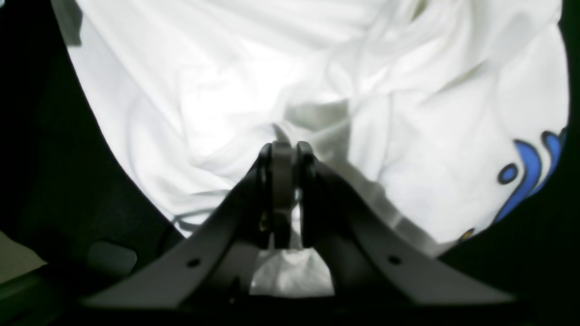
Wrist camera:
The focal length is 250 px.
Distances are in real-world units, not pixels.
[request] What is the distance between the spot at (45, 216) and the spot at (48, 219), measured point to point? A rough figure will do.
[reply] around 3 mm
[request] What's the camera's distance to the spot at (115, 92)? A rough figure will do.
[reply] around 158 mm
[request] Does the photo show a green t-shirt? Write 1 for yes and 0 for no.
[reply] 0
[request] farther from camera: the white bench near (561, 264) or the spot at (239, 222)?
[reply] I can't see the white bench here.
